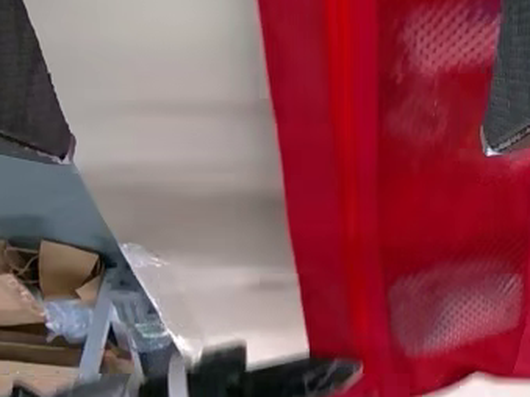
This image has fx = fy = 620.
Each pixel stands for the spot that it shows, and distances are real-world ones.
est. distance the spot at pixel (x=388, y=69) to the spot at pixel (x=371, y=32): 0.02 meters
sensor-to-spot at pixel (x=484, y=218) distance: 0.34 meters
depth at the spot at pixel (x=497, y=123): 0.09 meters
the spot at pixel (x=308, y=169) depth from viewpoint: 0.32 meters
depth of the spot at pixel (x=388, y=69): 0.28 meters
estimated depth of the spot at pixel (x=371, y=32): 0.26 meters
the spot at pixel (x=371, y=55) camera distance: 0.27 meters
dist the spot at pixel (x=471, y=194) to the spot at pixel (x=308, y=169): 0.09 meters
